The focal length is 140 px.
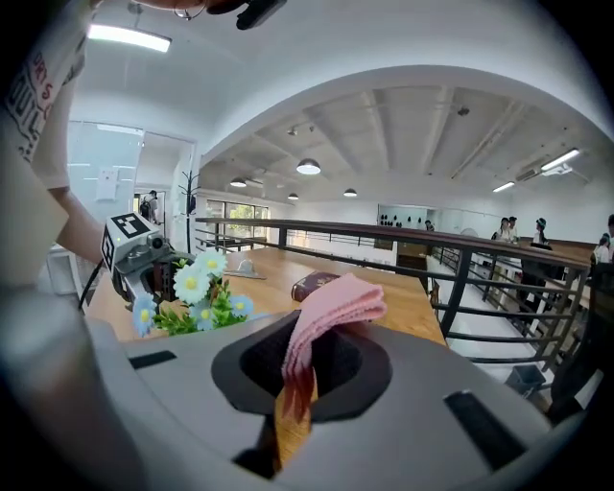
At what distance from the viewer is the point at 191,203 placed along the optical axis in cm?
186.5

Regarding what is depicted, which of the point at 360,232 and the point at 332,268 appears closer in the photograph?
the point at 332,268

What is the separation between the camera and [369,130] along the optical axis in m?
3.050

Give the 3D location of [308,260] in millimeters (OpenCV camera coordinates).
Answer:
(0, 107, 819)

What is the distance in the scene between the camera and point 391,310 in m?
0.350

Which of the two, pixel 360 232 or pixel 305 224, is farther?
pixel 305 224

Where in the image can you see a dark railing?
(459, 287)

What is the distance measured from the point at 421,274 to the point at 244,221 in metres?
1.572

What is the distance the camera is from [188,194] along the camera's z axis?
1.827m

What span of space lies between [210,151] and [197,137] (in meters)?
0.440

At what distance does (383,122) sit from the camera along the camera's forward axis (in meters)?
2.646

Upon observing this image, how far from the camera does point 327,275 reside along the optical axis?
1.557 feet

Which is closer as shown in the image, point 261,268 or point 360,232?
point 261,268

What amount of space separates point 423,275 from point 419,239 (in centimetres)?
20.3

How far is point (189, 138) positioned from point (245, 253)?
2563 mm

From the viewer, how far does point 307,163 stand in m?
2.685

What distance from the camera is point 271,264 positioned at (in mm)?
694

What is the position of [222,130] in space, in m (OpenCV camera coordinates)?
(-1.297, -1.665, 1.681)
